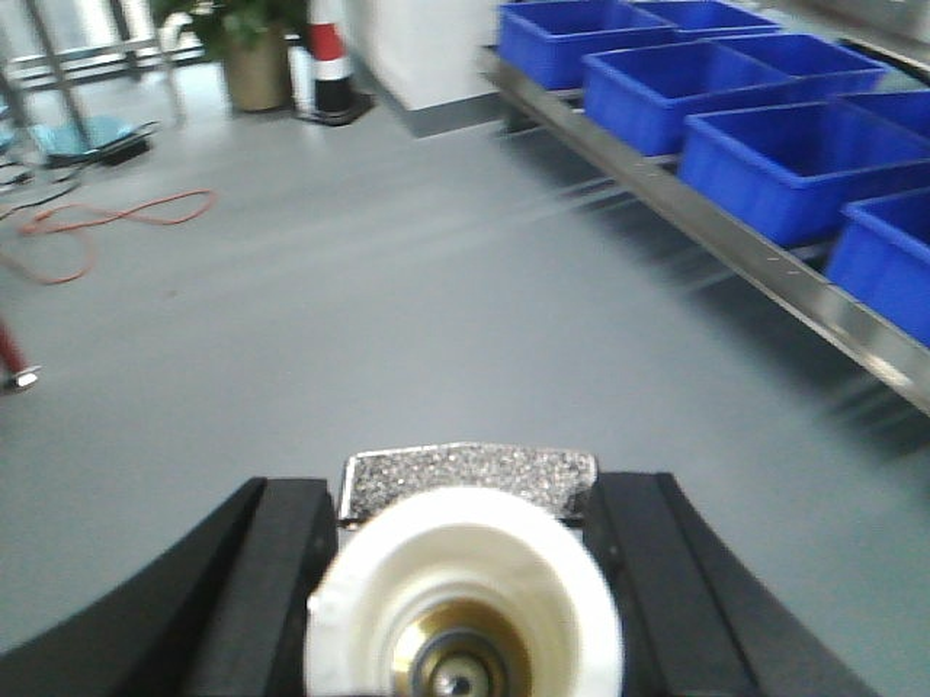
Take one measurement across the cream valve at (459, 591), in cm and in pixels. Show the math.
Physical size ≈ 4.6 cm
Edges: (314, 591), (611, 591)
Size in the image = 611 - 314 = 297 px
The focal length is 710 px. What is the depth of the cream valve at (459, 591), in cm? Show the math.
Depth = focal length × physical size / size in the image = 710 × 4.6 / 297 = 11.0 cm
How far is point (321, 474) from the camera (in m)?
1.510
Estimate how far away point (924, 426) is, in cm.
154.0
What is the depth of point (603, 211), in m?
2.197
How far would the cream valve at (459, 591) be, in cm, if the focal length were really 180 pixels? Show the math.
Depth = focal length × physical size / size in the image = 180 × 4.6 / 297 = 2.8 cm
